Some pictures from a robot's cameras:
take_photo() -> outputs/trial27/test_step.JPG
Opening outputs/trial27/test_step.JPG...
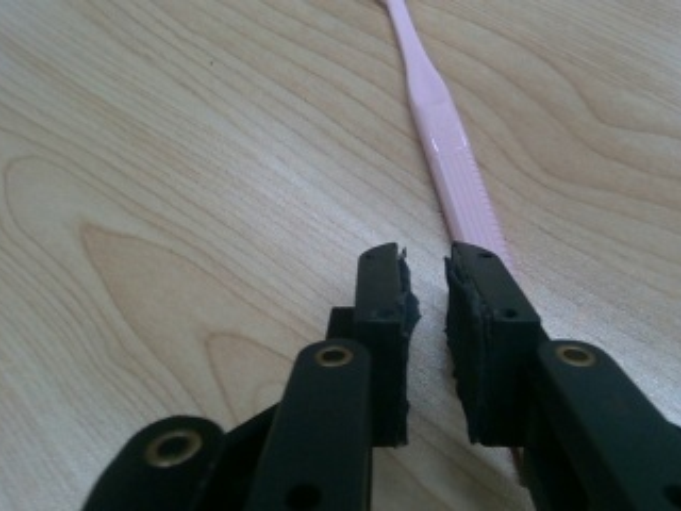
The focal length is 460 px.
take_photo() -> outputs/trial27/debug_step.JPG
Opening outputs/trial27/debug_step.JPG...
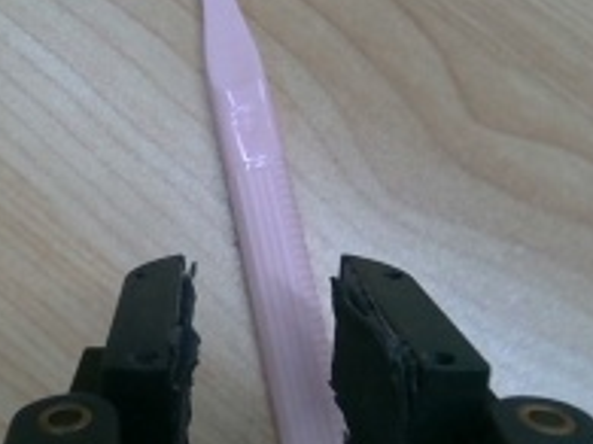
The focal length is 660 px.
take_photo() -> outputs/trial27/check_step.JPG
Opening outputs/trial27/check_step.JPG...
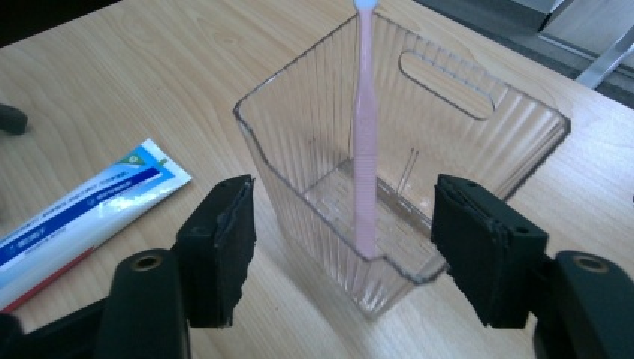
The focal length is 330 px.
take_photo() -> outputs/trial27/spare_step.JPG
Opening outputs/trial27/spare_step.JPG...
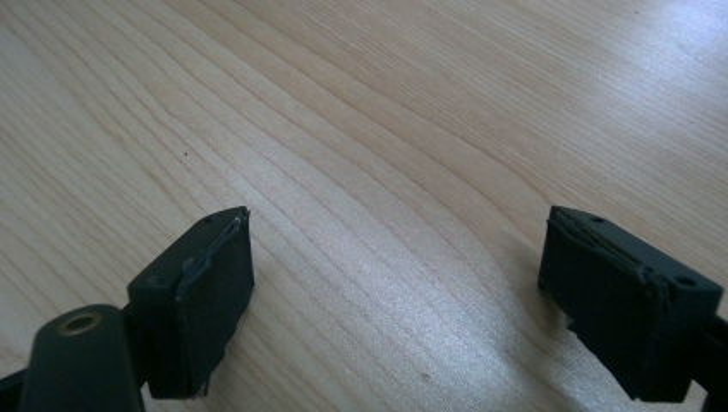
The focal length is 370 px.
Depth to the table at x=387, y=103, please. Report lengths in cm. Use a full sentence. The distance from the camera to the table at x=387, y=103 is 13.4 centimetres.
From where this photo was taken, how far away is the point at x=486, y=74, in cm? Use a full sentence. In this image, the depth of the point at x=486, y=74 is roughly 14.1 centimetres.
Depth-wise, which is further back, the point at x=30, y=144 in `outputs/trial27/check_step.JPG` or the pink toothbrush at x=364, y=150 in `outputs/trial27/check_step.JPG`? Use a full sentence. Ranking the point at x=30, y=144 in `outputs/trial27/check_step.JPG` and the pink toothbrush at x=364, y=150 in `outputs/trial27/check_step.JPG` by depth, the farther comes out as the point at x=30, y=144 in `outputs/trial27/check_step.JPG`.
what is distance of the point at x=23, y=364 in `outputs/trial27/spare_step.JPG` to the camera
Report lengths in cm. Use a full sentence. Along the camera's viewing axis, the point at x=23, y=364 in `outputs/trial27/spare_step.JPG` is 8.7 centimetres out.
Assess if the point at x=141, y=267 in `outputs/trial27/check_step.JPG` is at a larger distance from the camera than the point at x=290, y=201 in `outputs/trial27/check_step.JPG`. no
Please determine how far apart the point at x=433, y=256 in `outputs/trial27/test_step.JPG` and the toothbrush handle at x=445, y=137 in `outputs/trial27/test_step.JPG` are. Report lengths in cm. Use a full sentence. The real-world distance between the point at x=433, y=256 in `outputs/trial27/test_step.JPG` and the toothbrush handle at x=445, y=137 in `outputs/trial27/test_step.JPG` is approximately 3.9 centimetres.
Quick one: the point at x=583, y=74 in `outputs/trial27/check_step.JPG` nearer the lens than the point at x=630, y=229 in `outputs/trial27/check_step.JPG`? no
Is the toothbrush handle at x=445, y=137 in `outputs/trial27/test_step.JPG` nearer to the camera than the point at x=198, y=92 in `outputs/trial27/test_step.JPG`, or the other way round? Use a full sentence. When the point at x=198, y=92 in `outputs/trial27/test_step.JPG` and the toothbrush handle at x=445, y=137 in `outputs/trial27/test_step.JPG` are compared by distance to the camera, the closer is the toothbrush handle at x=445, y=137 in `outputs/trial27/test_step.JPG`.
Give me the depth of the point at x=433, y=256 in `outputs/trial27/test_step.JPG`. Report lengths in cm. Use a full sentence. The point at x=433, y=256 in `outputs/trial27/test_step.JPG` sits 12.5 centimetres from the camera.
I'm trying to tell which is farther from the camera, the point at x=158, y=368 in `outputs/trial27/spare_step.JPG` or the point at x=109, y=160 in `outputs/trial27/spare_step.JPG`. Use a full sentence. Of the pair the point at x=158, y=368 in `outputs/trial27/spare_step.JPG` and the point at x=109, y=160 in `outputs/trial27/spare_step.JPG`, the one farther out is the point at x=109, y=160 in `outputs/trial27/spare_step.JPG`.
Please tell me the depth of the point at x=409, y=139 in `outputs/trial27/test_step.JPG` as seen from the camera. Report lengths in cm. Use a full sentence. The point at x=409, y=139 in `outputs/trial27/test_step.JPG` appears at a camera distance of 14.1 centimetres.
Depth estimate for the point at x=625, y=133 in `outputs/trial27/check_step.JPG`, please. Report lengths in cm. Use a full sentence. Measured from the camera, the point at x=625, y=133 in `outputs/trial27/check_step.JPG` is 26.1 centimetres away.
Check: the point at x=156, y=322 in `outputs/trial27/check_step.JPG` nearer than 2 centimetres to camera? no
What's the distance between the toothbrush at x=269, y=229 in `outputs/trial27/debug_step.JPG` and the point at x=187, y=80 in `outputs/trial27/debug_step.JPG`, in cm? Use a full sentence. A straight line from the toothbrush at x=269, y=229 in `outputs/trial27/debug_step.JPG` to the point at x=187, y=80 in `outputs/trial27/debug_step.JPG` would be 3.9 centimetres long.
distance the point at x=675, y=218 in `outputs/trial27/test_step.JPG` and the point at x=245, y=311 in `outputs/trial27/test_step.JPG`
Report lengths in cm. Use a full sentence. The estimated distance from the point at x=245, y=311 in `outputs/trial27/test_step.JPG` to the point at x=675, y=218 in `outputs/trial27/test_step.JPG` is 11.9 centimetres.
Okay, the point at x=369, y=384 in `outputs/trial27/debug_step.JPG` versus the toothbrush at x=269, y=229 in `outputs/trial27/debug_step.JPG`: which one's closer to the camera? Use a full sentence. Out of the point at x=369, y=384 in `outputs/trial27/debug_step.JPG` and the toothbrush at x=269, y=229 in `outputs/trial27/debug_step.JPG`, closest to the camera is the point at x=369, y=384 in `outputs/trial27/debug_step.JPG`.
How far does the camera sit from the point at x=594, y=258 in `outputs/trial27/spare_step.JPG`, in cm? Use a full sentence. The image puts the point at x=594, y=258 in `outputs/trial27/spare_step.JPG` at a depth of 7.1 centimetres.
